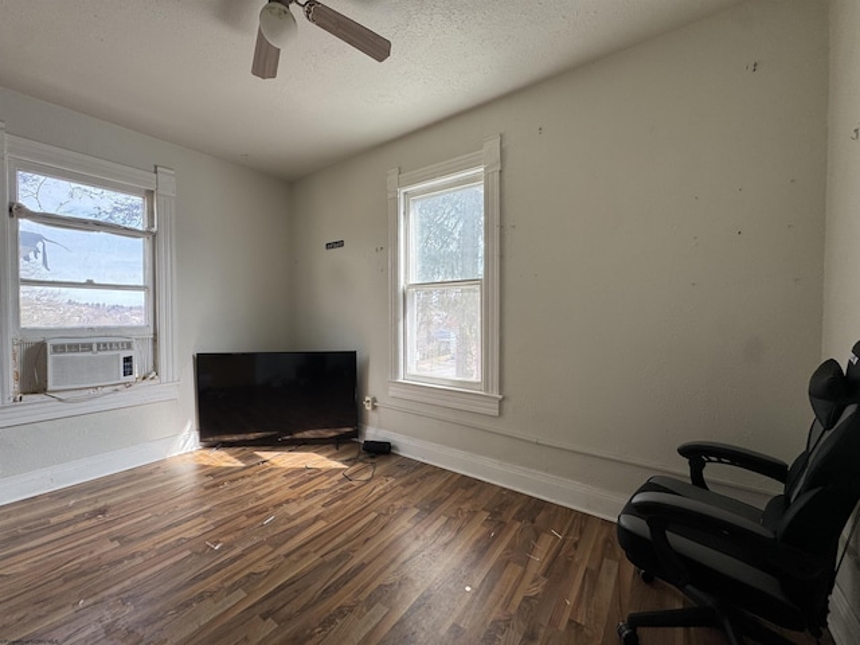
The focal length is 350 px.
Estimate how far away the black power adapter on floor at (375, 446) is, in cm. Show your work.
Edge pixels: (362, 447), (391, 448)
Physical size ≈ 26.1 cm
Size in the image = sqrt((391 - 362)^2 + (448 - 447)^2) = 29 px
Depth = focal length * physical size / size in the image = 350 * 26.1 / 29 = 315.0 cm
